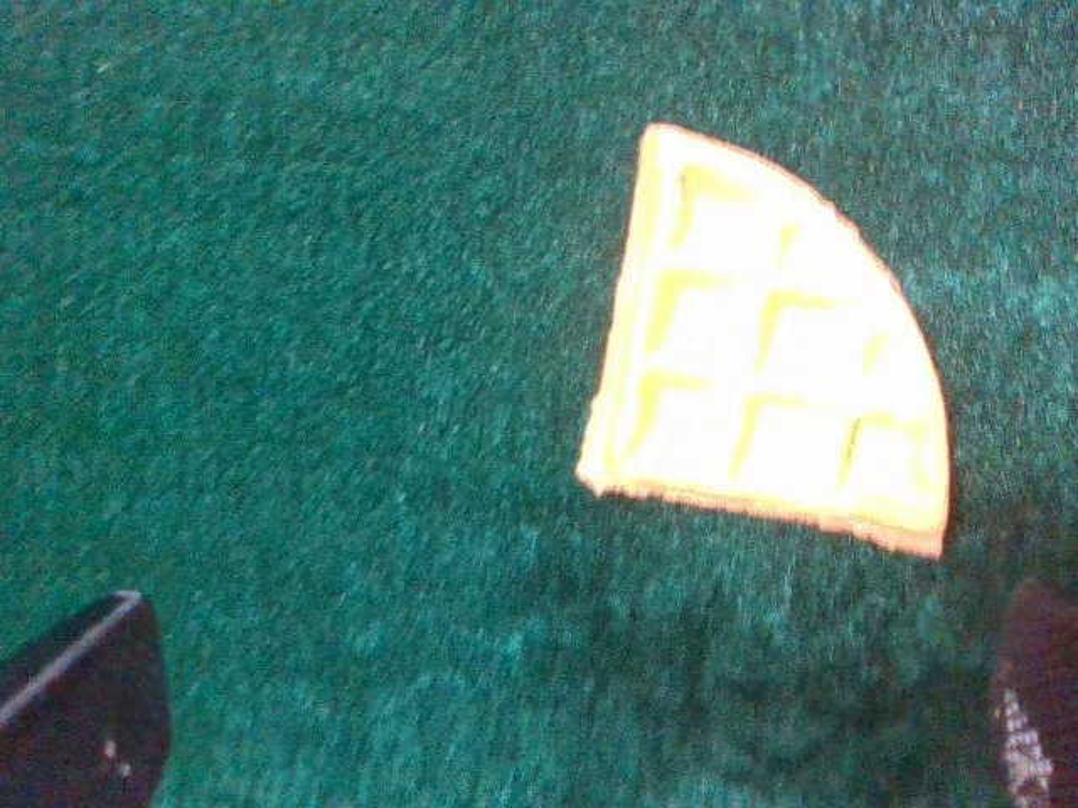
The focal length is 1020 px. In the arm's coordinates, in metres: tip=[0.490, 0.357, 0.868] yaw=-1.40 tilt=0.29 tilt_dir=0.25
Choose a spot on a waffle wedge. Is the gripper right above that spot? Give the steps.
Waffle wedge: at (767, 361)
Spot straight below the gripper: (573, 462)
Offset right in the image ≈ 0.044 m
Offset up in the image ≈ 0.029 m
Image right, in the arm's axes = (cos(yaw), sin(yaw)) = (cos(-1.40), sin(-1.40)) = (0.170, -0.985)
Image up, in the arm's axes = (-sin(yaw), cos(yaw)) = (0.985, 0.170)
Move = offset right * image right + offset up * image up = 0.044 * (0.170, -0.985) + 0.029 * (0.985, 0.170) = (0.036, -0.038) m
New position = tip + move = (0.490, 0.357) + (0.036, -0.038) = (0.526, 0.319) m
Distance to move = sqrt(0.036^2 + (-0.038)^2) = 0.052 m
Lined up (within 0.02 m)? 0.052 >= 0.02, so no
